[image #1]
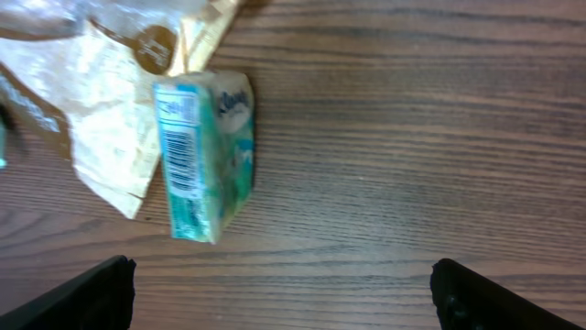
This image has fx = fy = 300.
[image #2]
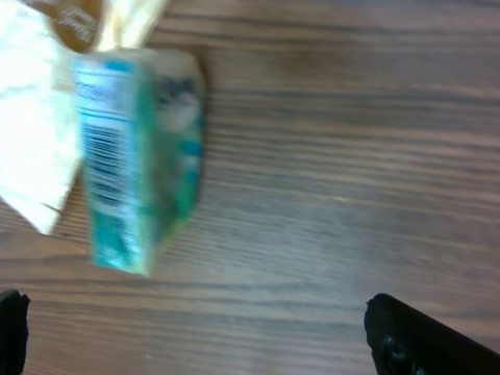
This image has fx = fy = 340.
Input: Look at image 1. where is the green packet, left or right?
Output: Left
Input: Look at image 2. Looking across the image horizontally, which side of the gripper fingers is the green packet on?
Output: Left
